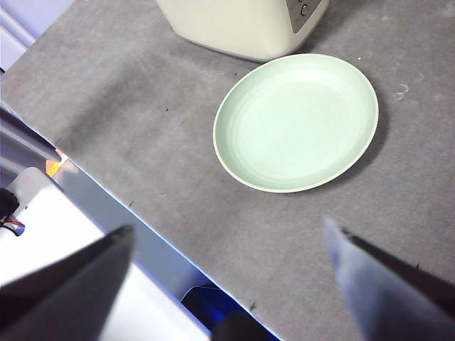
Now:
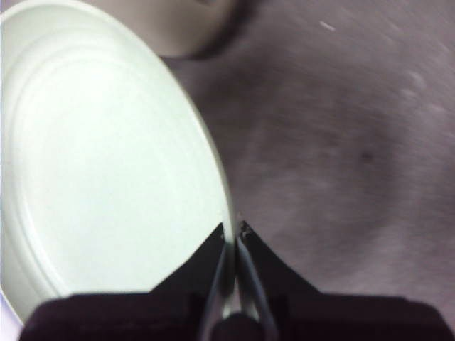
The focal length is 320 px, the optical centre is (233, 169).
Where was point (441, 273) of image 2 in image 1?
[409, 180]
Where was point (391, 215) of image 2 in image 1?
[384, 151]
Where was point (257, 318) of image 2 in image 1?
on the gripper
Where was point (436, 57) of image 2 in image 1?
[417, 78]
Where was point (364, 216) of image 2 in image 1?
[369, 151]
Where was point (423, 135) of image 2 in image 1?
[406, 114]
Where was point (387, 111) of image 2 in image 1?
[387, 101]
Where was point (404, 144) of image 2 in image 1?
[395, 117]
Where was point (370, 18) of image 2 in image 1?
[384, 57]
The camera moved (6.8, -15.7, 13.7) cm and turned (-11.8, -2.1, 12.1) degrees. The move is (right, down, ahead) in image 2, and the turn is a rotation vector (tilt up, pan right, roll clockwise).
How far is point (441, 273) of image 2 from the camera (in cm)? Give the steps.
In image 1: (409, 180)
Lens distortion: small
Corrected for the turn = (409, 180) rotated by (11.8, 2.1, -12.1) degrees = (421, 73)
Parallax in y = 73 - 273 = -200 px
Pixels from centre = 73 - 169 = -96 px
Depth = (focal length * move down - pixels from centre * move ahead) / parallax = (320 * (-15.7) - (-96) * 13.7) / (-200) = (-5024 - (-1315.2)) / (-200) = -3708.8 / (-200) = 18.5 cm
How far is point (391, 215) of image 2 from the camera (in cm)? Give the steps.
In image 1: (384, 151)
Lens distortion: small
Corrected for the turn = (384, 151) rotated by (11.8, 2.1, -12.1) degrees = (391, 47)
Parallax in y = 47 - 215 = -168 px
Pixels from centre = 47 - 169 = -122 px
Depth = (focal length * move down - pixels from centre * move ahead) / parallax = (320 * (-15.7) - (-122) * 13.7) / (-168) = (-5024 - (-1671.4)) / (-168) = -3352.6 / (-168) = 20.0 cm
